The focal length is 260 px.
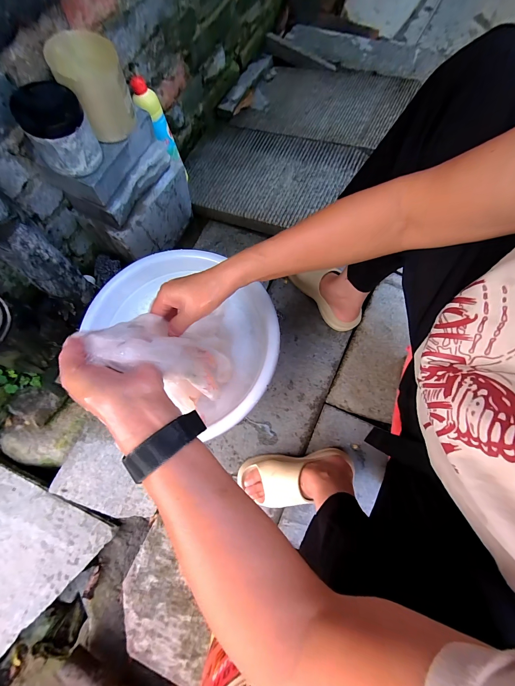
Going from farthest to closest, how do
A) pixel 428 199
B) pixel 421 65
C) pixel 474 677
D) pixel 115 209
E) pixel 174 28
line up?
1. pixel 421 65
2. pixel 174 28
3. pixel 115 209
4. pixel 428 199
5. pixel 474 677

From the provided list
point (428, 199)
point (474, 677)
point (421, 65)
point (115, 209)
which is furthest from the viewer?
point (421, 65)

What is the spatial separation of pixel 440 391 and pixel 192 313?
0.865 ft

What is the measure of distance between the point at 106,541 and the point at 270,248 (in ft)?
2.195

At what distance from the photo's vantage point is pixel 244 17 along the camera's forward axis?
0.750 meters

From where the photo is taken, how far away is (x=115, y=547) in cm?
57.0

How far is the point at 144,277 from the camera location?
1.806 feet

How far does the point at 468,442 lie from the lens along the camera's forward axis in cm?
18.1

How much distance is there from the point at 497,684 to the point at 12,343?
61.7 centimetres

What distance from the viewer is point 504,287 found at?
198mm

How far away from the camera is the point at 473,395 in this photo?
7.35 inches

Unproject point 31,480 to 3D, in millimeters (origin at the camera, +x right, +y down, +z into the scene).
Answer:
(-505, 307, 588)

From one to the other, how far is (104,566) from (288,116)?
1236 mm

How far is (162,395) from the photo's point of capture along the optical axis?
244 mm

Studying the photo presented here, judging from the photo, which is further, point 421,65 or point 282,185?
point 421,65

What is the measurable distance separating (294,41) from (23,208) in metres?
0.975

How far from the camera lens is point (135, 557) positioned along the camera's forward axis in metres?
0.549

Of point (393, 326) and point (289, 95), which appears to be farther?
point (289, 95)

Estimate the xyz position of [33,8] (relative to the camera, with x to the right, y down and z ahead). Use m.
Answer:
(-0.314, -0.468, 0.368)

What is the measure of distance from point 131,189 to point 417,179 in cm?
49.2

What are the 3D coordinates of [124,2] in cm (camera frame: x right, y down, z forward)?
(-23.9, -60.9, 47.0)

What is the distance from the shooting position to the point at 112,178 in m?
0.485
